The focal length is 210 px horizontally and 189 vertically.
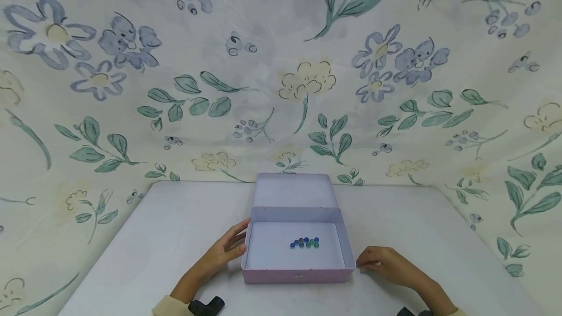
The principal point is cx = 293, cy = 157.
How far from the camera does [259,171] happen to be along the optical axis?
2.240 ft

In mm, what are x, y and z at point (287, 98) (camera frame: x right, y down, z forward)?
(-15, -158, 516)

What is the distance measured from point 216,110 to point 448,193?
2.569 feet

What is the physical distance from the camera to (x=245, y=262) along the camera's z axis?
1.682 ft

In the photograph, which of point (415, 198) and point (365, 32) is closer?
point (365, 32)

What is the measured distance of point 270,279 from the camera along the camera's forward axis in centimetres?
46.5

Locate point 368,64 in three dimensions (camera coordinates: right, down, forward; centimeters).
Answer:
(16.5, -22.5, 46.7)

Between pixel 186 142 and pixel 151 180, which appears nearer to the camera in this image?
pixel 186 142

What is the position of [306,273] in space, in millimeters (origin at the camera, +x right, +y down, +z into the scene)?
(28, 277, 456)

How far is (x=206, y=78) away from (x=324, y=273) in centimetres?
54.3

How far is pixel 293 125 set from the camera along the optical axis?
1.862 feet

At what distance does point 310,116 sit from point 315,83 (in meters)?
0.09

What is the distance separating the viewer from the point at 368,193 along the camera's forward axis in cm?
73.0

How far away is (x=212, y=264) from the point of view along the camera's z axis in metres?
0.43

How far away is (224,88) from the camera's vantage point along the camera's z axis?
48.6 centimetres

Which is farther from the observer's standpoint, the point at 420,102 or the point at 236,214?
the point at 236,214

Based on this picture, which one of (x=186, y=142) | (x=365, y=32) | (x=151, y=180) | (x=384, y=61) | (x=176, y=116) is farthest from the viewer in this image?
(x=151, y=180)

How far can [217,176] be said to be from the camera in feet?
2.29

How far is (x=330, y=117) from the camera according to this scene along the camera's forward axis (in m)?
0.56

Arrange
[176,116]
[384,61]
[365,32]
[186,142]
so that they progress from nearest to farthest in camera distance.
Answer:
[365,32] → [384,61] → [176,116] → [186,142]

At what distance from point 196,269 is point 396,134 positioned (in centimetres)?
61.7

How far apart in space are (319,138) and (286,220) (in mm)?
273

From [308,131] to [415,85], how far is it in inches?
11.33
